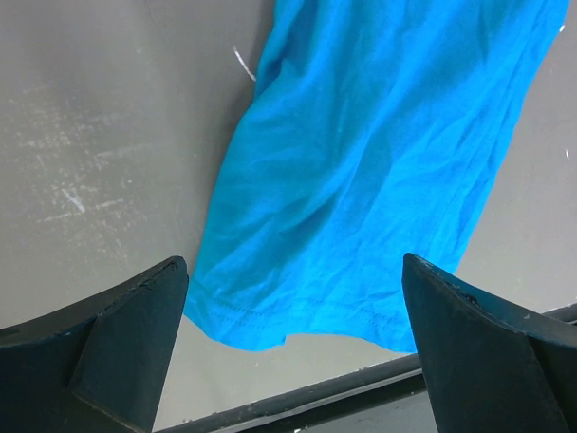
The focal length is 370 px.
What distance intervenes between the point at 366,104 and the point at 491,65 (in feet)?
0.205

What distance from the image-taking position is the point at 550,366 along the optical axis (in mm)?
62

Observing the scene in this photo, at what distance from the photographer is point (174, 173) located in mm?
185

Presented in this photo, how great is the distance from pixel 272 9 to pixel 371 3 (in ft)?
0.143

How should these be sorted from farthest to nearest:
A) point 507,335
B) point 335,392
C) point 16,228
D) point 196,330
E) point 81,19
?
point 335,392 > point 196,330 > point 16,228 > point 81,19 > point 507,335

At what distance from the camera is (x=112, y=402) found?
9.0cm

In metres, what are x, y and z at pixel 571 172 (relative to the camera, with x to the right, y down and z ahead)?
(0.178, -0.028, 0.229)

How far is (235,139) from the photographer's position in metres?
0.171

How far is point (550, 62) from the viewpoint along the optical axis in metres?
0.198

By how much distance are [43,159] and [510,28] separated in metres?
0.220

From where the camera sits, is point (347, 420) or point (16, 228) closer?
point (16, 228)

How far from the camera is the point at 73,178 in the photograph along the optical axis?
17.7 centimetres

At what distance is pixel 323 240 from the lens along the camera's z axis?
0.202 metres

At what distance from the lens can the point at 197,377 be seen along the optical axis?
0.782ft

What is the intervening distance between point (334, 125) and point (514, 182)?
0.132 m

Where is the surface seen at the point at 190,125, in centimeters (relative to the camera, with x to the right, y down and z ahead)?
(-4.7, -4.3, 17.7)

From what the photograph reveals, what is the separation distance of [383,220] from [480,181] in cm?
5.9

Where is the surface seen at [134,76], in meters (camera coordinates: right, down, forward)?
(-0.069, -0.063, 0.165)

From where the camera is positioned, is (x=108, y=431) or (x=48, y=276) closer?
(x=108, y=431)

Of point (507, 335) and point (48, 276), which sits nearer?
point (507, 335)

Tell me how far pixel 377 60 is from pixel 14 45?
5.94 inches

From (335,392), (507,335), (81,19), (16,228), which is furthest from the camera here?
(335,392)

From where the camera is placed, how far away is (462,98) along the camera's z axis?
0.573ft
